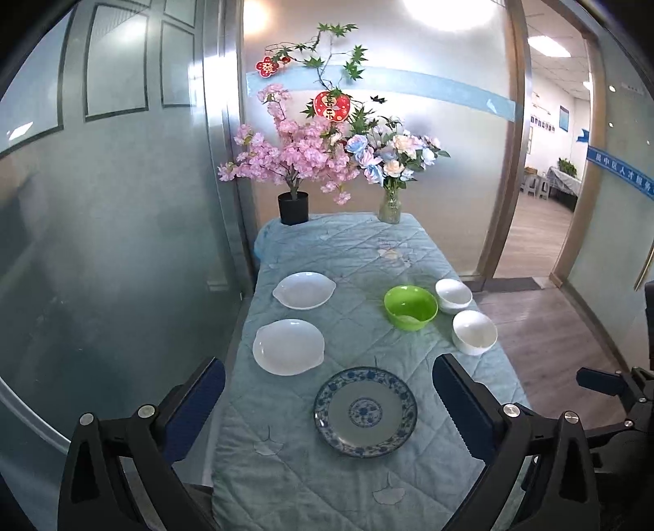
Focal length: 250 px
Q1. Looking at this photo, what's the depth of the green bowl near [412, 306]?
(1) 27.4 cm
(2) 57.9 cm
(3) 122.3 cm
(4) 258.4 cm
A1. 2

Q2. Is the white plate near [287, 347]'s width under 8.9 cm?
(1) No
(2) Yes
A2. 1

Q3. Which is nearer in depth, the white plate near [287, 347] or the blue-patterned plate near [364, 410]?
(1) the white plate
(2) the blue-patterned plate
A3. 2

